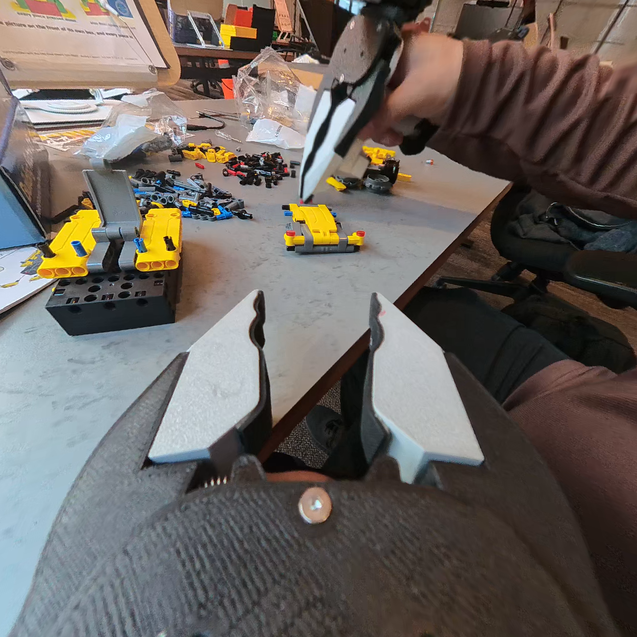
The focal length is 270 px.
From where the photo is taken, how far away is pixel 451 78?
0.790 ft

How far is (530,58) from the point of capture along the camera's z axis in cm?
22.9

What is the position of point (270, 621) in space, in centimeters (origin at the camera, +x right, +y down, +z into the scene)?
(-0.7, 4.3, 3.8)

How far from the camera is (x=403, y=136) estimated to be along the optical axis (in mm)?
296

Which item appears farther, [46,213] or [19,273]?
[46,213]

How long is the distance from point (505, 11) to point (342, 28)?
237.28 inches

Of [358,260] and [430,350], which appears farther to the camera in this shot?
[358,260]

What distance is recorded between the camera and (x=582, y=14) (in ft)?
15.010

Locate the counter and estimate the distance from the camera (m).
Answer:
(241, 275), 0.214 m

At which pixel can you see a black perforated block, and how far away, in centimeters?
[110,300], 14.9 centimeters

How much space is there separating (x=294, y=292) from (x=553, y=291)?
67.17 inches

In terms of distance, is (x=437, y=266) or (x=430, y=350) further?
(x=437, y=266)

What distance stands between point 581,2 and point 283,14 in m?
5.087

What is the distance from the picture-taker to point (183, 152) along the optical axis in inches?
15.07

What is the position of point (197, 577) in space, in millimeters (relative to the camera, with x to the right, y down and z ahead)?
(-19, 40, 42)

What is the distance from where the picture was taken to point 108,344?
157mm

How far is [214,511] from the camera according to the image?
4.9cm

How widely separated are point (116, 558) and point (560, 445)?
0.232 metres

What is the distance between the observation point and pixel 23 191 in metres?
0.192
